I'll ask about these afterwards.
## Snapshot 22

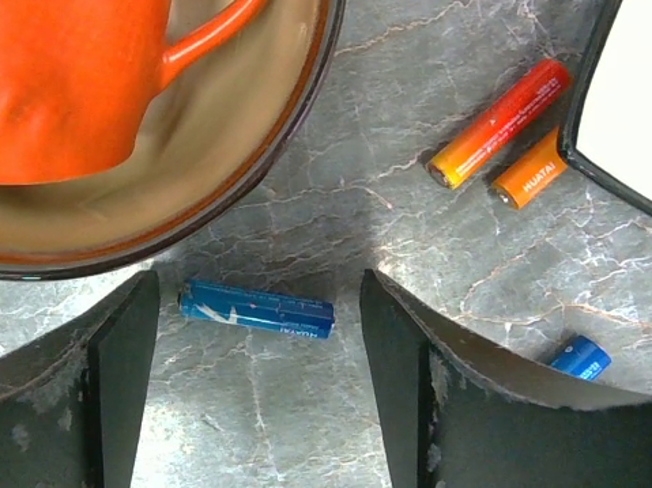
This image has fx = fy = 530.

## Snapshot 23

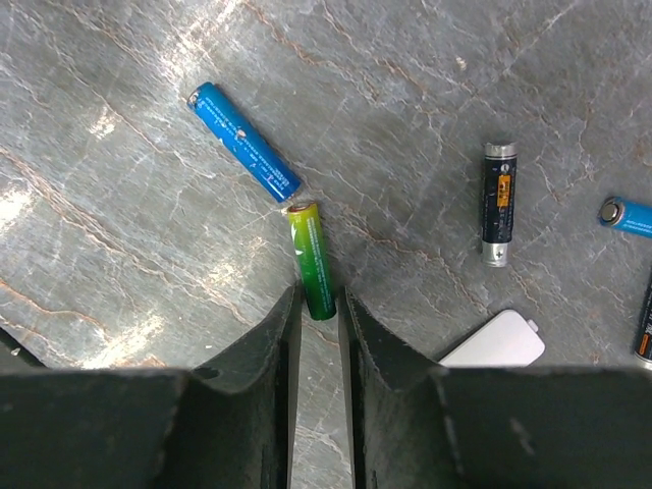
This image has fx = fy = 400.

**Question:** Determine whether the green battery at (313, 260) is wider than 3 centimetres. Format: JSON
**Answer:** {"value": false}

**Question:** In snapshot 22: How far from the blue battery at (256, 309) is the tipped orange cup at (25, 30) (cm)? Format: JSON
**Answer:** {"value_cm": 8.9}

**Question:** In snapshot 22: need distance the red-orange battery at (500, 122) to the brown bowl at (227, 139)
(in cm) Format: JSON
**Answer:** {"value_cm": 7.9}

